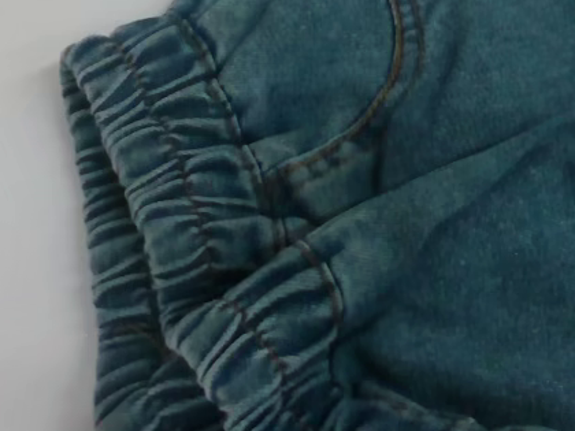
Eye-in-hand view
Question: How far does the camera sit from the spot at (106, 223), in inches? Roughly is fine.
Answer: Around 10 inches.

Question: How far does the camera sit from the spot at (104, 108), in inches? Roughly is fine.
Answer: Around 11 inches.

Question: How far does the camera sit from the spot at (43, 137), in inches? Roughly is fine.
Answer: Around 11 inches.

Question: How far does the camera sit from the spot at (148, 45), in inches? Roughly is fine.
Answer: Around 11 inches.

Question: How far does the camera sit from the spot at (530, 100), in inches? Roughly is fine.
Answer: Around 11 inches.

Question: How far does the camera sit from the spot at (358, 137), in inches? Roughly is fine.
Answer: Around 11 inches.

